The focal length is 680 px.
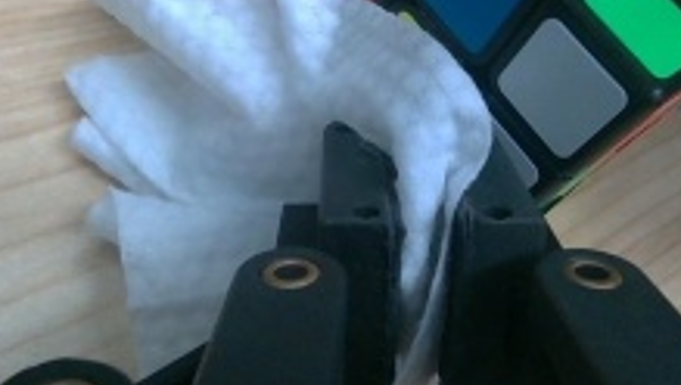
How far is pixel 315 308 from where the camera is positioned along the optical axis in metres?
0.064

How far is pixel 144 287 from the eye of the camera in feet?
0.300

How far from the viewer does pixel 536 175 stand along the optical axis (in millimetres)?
86

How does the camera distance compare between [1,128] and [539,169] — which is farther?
[1,128]

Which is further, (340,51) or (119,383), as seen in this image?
(340,51)

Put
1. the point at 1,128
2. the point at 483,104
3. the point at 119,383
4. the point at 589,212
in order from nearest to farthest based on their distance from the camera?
1. the point at 119,383
2. the point at 483,104
3. the point at 1,128
4. the point at 589,212

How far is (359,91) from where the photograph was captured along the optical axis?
8.8cm

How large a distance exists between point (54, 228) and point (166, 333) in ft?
0.093

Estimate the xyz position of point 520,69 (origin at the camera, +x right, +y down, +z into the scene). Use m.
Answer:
(0.023, -0.016, 0.085)

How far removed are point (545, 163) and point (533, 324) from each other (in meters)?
0.023

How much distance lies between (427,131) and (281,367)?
1.44 inches

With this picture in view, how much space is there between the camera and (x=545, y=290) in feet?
0.219

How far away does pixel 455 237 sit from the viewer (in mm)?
77

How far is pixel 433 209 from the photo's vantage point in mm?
80

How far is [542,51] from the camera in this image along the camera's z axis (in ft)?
0.282

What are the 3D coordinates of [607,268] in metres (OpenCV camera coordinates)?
(0.028, 0.008, 0.070)

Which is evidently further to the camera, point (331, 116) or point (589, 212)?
point (589, 212)

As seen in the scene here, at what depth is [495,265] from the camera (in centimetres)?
7.4

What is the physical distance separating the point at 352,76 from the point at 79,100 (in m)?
0.049

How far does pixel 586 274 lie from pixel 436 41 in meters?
0.036

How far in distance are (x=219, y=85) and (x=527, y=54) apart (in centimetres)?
4.2

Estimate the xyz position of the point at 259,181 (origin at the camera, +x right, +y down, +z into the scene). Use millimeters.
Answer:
(-12, -2, 98)

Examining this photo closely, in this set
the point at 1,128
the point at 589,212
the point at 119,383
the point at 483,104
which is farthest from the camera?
the point at 589,212
